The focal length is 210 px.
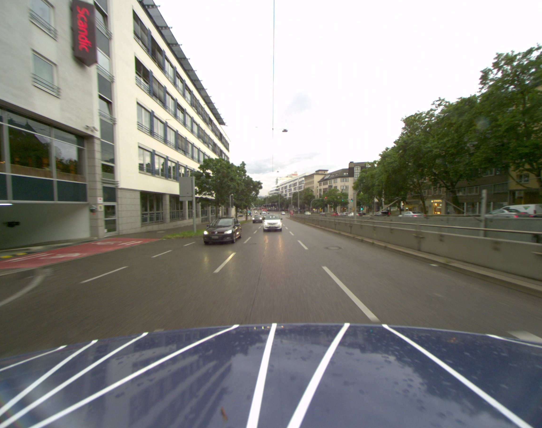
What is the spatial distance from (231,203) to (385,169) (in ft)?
117

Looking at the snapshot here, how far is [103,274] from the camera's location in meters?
6.58

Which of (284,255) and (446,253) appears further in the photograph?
(284,255)

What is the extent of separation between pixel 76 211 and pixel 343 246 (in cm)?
1606

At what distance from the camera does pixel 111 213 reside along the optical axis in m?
15.2

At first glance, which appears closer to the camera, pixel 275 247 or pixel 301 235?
pixel 275 247

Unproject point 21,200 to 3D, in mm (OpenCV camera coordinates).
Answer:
(-11301, -598, 9993)

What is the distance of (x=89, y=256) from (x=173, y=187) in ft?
50.9

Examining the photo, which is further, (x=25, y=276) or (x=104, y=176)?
(x=104, y=176)

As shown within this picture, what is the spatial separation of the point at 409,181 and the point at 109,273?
2071 inches

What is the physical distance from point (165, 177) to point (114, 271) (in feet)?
56.4

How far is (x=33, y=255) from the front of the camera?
31.4 feet

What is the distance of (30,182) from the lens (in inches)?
407

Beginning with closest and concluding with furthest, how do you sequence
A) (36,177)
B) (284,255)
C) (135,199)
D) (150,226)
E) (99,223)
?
1. (284,255)
2. (36,177)
3. (99,223)
4. (135,199)
5. (150,226)

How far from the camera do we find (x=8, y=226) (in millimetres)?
13624

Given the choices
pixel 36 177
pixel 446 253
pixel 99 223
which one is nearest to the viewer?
pixel 446 253

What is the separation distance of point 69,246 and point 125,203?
4.99m

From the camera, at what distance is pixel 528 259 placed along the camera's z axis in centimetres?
407

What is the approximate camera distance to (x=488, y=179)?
3536 centimetres

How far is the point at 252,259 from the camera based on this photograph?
7957mm

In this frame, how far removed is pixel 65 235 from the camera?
1372cm

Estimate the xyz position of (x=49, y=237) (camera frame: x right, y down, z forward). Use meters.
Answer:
(-13.85, 1.49, 13.76)

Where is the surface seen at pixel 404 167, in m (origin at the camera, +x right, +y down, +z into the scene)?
(26.56, -9.10, 42.15)
